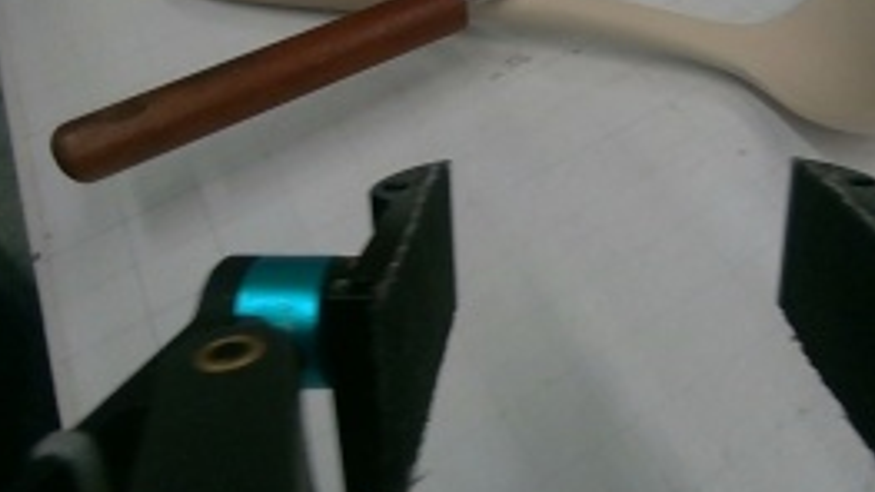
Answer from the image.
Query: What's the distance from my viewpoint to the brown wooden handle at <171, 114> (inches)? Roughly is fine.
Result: 8 in
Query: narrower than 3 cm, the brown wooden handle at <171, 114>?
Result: Yes
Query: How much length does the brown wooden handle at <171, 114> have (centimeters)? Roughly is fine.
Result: 12 cm
